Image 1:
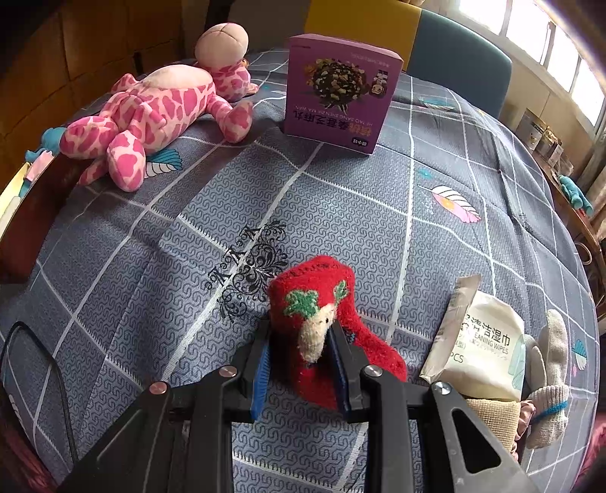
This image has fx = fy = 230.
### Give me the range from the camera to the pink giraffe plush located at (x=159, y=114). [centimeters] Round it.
Around 15 cm

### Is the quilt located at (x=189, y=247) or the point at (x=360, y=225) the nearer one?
The quilt located at (x=189, y=247)

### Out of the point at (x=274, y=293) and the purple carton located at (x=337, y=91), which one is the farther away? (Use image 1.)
The purple carton located at (x=337, y=91)

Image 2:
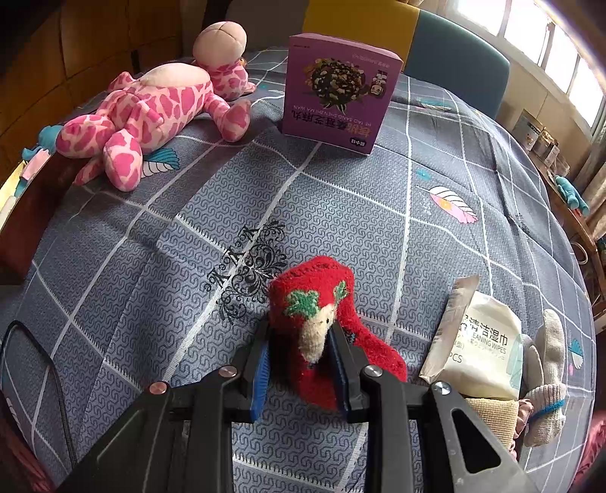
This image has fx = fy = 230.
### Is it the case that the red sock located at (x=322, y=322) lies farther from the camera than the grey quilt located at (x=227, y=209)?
No

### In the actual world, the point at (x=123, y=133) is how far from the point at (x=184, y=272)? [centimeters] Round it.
Around 14 cm

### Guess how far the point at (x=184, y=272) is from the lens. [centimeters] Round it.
Around 13 cm

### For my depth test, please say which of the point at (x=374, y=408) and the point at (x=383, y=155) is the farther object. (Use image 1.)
The point at (x=383, y=155)

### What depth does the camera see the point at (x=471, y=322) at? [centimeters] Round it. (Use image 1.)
Around 11 cm

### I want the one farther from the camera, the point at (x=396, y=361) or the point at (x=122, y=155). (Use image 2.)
The point at (x=122, y=155)

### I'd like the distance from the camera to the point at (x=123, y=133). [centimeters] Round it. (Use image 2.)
Around 13 cm

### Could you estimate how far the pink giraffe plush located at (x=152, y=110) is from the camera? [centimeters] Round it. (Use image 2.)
Around 14 cm

